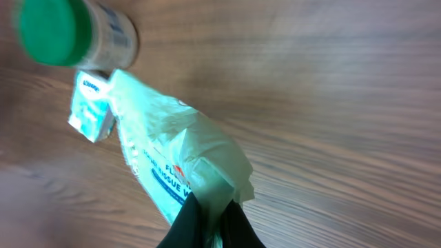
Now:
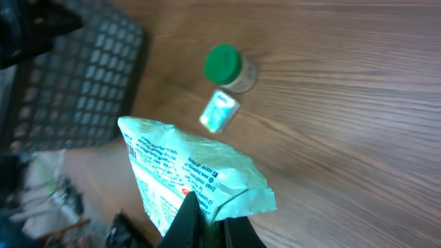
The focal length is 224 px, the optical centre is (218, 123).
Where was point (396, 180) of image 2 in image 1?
[354, 167]
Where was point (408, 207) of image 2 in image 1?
[370, 199]
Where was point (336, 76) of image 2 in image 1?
[254, 19]
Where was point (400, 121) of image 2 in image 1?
[352, 81]
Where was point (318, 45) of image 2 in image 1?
out of view
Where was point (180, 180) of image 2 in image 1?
moved
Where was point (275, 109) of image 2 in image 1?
[177, 88]
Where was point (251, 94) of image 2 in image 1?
[137, 69]
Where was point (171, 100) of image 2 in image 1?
[26, 95]
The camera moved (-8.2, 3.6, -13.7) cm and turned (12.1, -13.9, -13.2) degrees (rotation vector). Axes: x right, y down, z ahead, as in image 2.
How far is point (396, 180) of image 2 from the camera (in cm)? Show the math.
Match in image 1: (354, 167)
Lens distortion: small
With the camera's turn undone = (354, 167) rotated by (-12.1, 13.9, 13.2) degrees = (436, 283)
Shift in y = 283 - 180 = 103 px
Pixels from centre = 283 - 123 = 160 px
Depth = (focal length × move down - pixels from centre × move ahead) / shift = (224 × 3.6 - 160 × (-13.7)) / 103 = (806.4 - (-2192)) / 103 = 2998.4 / 103 = 29.1 cm
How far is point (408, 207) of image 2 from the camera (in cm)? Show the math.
Match in image 1: (370, 199)
Lens distortion: small
With the camera's turn undone = (370, 199) rotated by (-12.1, 13.9, 13.2) degrees = (460, 341)
Shift in y = 341 - 207 = 134 px
Pixels from centre = 341 - 123 = 218 px
Depth = (focal length × move down - pixels from centre × move ahead) / shift = (224 × 3.6 - 218 × (-13.7)) / 134 = (806.4 - (-2986.6)) / 134 = 3793 / 134 = 28.3 cm
